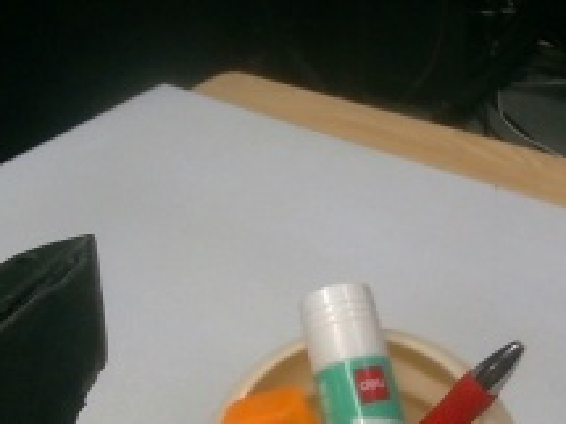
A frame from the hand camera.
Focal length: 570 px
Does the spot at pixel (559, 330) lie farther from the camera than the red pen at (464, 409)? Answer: yes
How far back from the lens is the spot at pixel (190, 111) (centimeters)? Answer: Depth: 59 centimeters.
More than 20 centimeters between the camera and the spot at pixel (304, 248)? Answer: yes
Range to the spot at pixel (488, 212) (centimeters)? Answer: Its depth is about 40 centimeters.
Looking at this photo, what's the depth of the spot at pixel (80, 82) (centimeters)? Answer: That's 84 centimeters.
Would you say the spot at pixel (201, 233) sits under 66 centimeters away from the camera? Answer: yes
